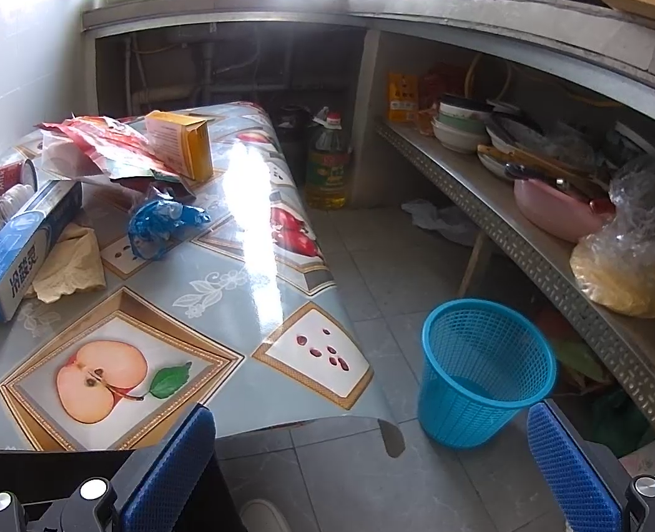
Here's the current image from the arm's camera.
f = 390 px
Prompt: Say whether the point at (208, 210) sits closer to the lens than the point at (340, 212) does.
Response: yep

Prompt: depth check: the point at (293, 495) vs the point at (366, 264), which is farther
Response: the point at (366, 264)

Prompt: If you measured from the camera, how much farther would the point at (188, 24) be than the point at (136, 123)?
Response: 37.2 cm

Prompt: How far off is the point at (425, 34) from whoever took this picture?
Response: 77.1 cm

